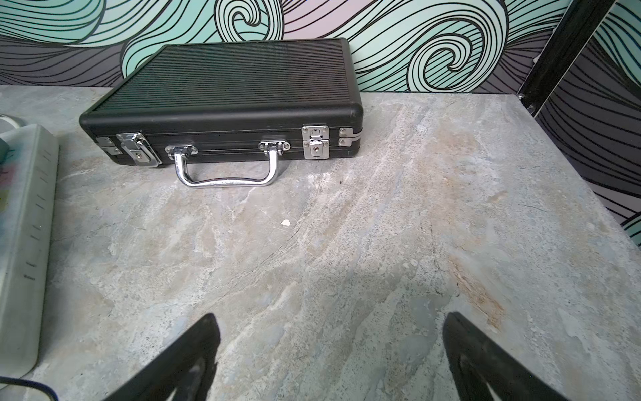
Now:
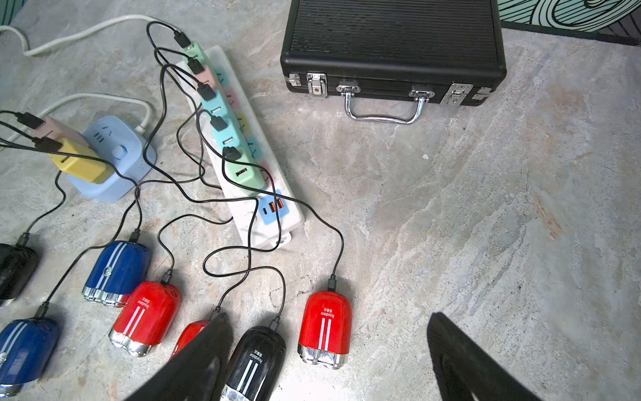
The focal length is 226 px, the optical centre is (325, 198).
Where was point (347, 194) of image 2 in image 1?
[145, 297]
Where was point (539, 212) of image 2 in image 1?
[461, 284]
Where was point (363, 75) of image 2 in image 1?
[190, 129]
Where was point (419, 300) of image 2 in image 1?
out of view
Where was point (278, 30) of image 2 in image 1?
hidden
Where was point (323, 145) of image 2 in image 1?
[137, 225]
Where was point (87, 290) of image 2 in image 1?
out of view
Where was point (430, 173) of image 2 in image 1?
[290, 245]
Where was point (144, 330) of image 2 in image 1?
out of view
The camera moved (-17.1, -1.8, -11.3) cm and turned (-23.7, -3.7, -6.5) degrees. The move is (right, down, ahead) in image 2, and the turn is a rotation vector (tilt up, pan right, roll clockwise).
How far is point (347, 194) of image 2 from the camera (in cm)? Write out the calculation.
Same point in image 1: (145, 297)
Lens distortion: small
With the camera's turn undone = (145, 297) rotated by (23.7, 3.7, 6.5) degrees = (175, 179)
Shift in x = 175 − 347 = -172 px
Pixels from centre = 175 − 325 = -150 px
Depth = (focal length × move right − pixels from centre × move ahead) / shift = (226 × (-17.1) − (-150) × (-11.3)) / (-172) = (-3864.6 − 1695) / (-172) = -5559.6 / (-172) = 32.3 cm
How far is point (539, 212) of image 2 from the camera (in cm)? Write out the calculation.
Same point in image 1: (461, 284)
Lens distortion: small
With the camera's turn undone = (461, 284) rotated by (23.7, 3.7, 6.5) degrees = (465, 203)
Shift in x = 465 − 539 = -74 px
Pixels from centre = 465 − 325 = 140 px
Depth = (focal length × move right − pixels from centre × move ahead) / shift = (226 × (-17.1) − 140 × (-11.3)) / (-74) = (-3864.6 − (-1582)) / (-74) = -2282.6 / (-74) = 30.8 cm
